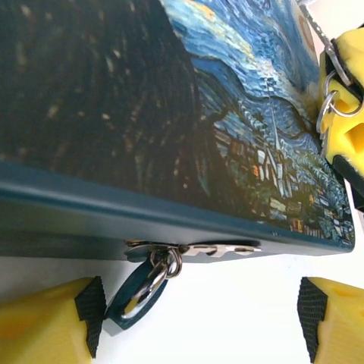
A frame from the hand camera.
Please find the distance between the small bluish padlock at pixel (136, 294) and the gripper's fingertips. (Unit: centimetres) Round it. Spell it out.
two centimetres
